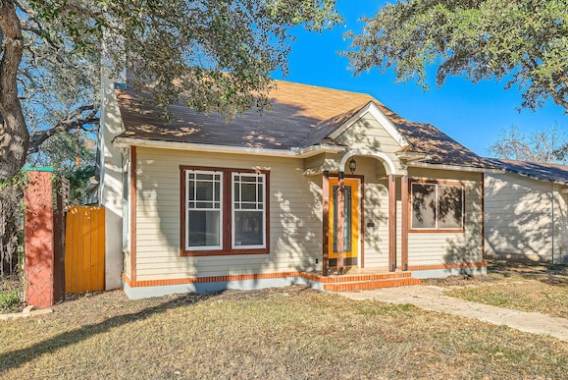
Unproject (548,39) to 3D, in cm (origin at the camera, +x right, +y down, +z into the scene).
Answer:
(475, -269, 709)

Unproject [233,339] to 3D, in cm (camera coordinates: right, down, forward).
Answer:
(-65, 194, 531)

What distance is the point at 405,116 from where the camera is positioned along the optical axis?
13842 mm

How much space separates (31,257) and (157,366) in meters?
4.23

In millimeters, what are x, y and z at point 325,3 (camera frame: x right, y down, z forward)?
(671, -3025, 6489)

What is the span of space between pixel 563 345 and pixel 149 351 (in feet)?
16.7

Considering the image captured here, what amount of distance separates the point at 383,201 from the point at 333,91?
600cm

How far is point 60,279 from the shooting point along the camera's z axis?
7754 millimetres

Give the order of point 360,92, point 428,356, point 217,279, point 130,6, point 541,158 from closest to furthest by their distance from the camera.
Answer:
point 428,356 < point 130,6 < point 217,279 < point 360,92 < point 541,158

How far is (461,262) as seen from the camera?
10953 millimetres

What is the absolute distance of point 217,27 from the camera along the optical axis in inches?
269

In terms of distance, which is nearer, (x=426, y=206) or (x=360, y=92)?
(x=426, y=206)

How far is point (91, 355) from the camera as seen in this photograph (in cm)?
476

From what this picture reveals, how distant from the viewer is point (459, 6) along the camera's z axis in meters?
8.09

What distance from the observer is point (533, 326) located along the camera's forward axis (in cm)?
584

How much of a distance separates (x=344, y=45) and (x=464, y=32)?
417 centimetres

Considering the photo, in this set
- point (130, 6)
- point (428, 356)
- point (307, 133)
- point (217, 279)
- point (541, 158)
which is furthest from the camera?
point (541, 158)

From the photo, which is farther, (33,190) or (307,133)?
(307,133)

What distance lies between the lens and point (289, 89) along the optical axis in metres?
13.5

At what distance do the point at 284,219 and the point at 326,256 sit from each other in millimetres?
1296

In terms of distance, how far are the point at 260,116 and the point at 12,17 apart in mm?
5425

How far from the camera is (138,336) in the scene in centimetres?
548

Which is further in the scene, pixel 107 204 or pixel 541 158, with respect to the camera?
pixel 541 158
